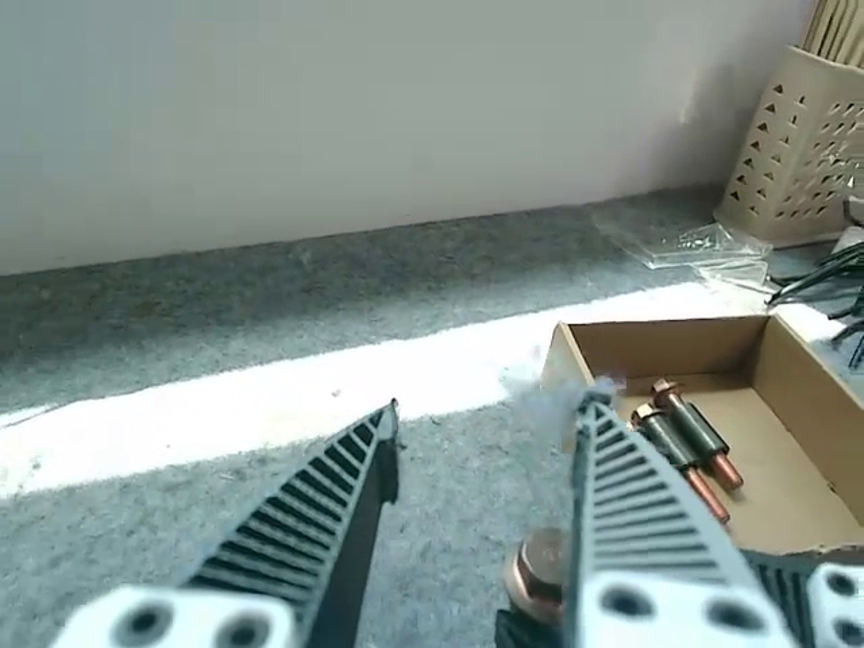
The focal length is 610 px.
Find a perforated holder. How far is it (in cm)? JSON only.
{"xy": [803, 135], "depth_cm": 49.7}
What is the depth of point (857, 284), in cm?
52.0
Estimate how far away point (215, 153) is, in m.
0.430
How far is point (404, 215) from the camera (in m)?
0.520
